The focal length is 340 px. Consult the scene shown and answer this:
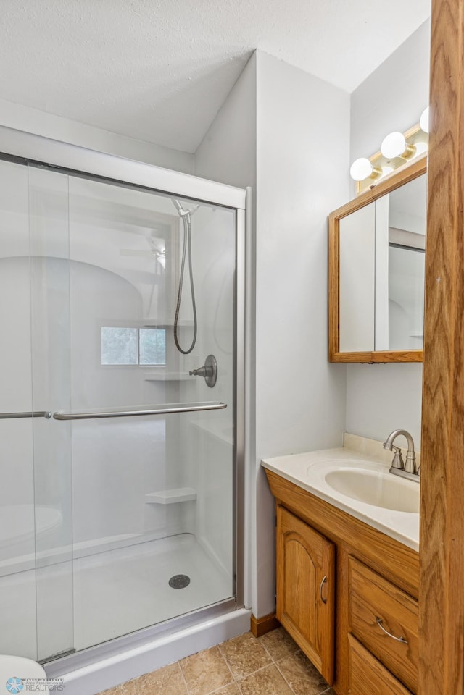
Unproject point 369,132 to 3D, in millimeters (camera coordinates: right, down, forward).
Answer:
(651, -1022, 1632)

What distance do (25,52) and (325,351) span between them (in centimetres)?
191

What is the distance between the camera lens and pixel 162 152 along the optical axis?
222cm

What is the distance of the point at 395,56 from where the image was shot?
150 centimetres

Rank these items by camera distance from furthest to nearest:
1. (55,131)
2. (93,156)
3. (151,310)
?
(55,131), (151,310), (93,156)

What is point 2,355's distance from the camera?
5.50 ft

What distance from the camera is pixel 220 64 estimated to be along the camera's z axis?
1587 mm

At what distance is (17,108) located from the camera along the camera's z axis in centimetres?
184

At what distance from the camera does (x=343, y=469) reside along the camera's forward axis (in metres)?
1.39

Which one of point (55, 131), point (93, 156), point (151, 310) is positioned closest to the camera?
point (93, 156)

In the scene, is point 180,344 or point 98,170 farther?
point 180,344

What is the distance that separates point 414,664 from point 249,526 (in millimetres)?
755

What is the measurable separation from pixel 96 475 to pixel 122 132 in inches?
77.8

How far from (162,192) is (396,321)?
1.08m

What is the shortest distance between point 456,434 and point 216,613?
1.47 m

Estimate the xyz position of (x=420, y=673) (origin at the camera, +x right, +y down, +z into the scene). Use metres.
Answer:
(0.28, 0.48, 0.51)

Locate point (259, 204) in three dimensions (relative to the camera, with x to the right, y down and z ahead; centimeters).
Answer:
(12, -62, 149)

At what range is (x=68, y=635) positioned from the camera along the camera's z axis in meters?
1.25

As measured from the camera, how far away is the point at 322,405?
5.43 ft

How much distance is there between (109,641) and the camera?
51.1 inches

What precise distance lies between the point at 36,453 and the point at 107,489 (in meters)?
0.57

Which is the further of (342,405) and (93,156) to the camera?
(342,405)

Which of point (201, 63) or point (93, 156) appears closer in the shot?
point (93, 156)
